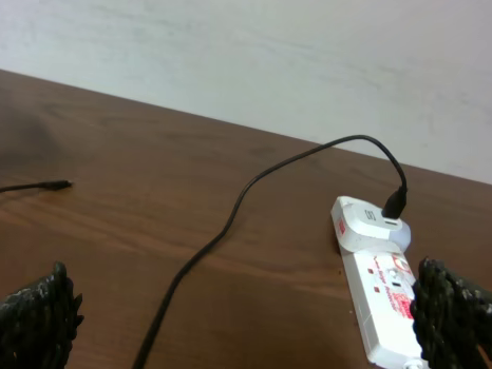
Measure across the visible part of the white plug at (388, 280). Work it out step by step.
Physical size: about 5.9 cm
Endpoints: (351, 290), (411, 275)
Size in pixels = sqrt((411 - 351)^2 + (290 - 275)^2) = 62 px
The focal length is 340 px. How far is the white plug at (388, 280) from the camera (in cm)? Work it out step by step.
Distance from the camera = focal length * physical size / size in pixels = 340 * 5.9 / 62 = 32.4 cm
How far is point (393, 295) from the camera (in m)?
0.30
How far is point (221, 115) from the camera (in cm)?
61.2
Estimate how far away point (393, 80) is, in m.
0.56
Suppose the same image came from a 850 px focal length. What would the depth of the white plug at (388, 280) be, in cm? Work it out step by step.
Distance from the camera = focal length * physical size / size in pixels = 850 * 5.9 / 62 = 80.9 cm
